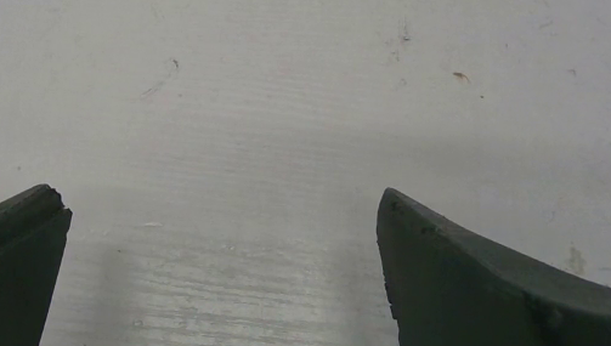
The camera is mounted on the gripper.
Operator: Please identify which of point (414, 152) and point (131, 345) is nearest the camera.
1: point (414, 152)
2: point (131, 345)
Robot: 2: point (131, 345)
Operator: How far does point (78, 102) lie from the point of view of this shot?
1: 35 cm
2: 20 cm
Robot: 2: 20 cm
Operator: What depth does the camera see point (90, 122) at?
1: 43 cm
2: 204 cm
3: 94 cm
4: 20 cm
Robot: 4: 20 cm
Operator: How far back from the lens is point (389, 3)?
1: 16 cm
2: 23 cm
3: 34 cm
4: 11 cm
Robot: 2: 23 cm
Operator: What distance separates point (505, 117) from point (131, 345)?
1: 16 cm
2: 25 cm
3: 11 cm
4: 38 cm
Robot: 1: 16 cm
